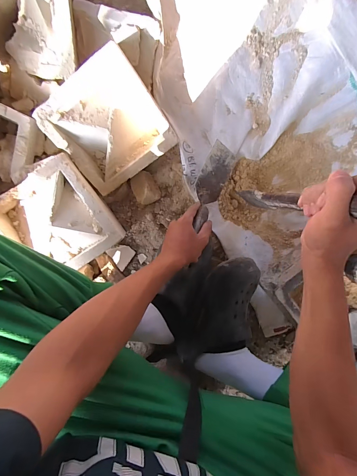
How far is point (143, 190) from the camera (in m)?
0.578
